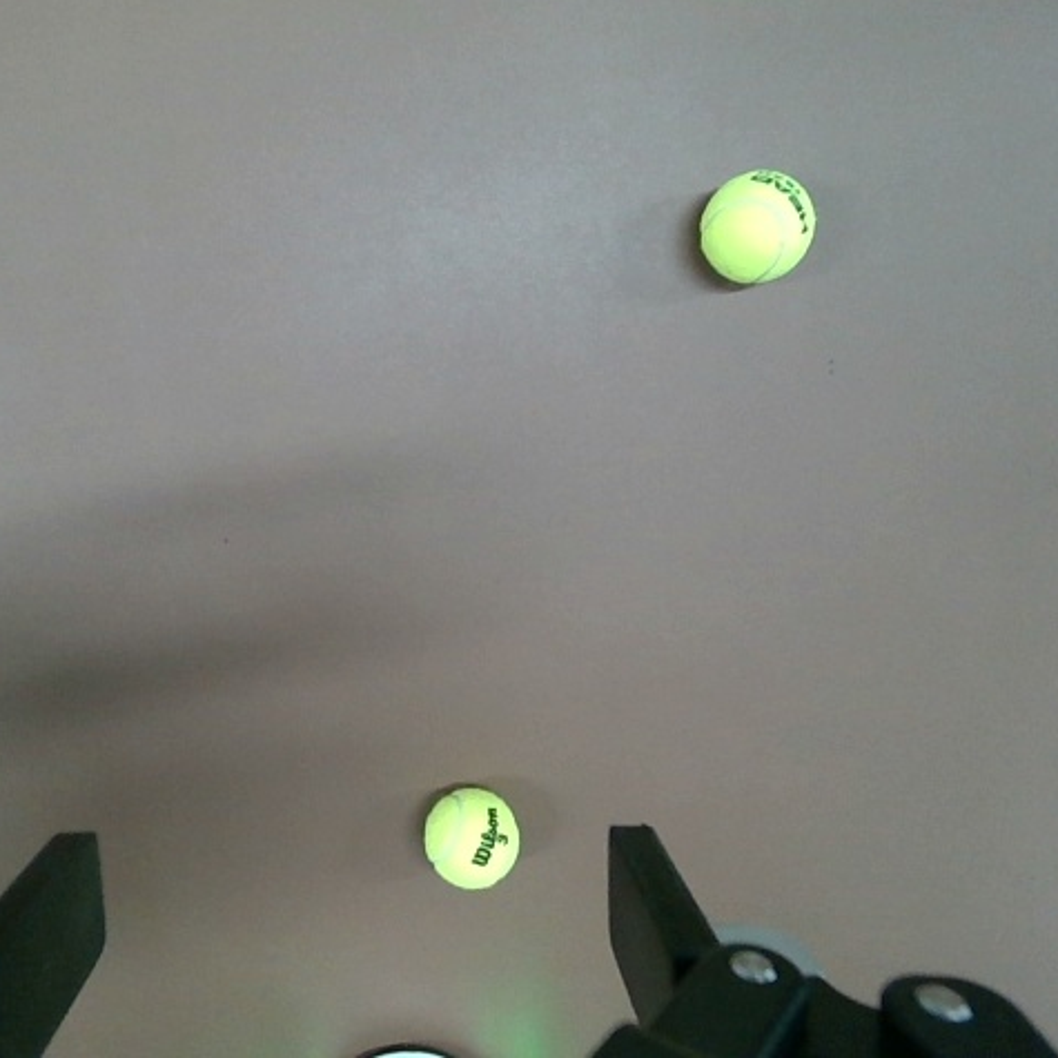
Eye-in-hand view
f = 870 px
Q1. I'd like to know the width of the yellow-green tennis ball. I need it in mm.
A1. About 69 mm.

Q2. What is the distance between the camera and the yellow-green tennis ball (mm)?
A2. About 594 mm.

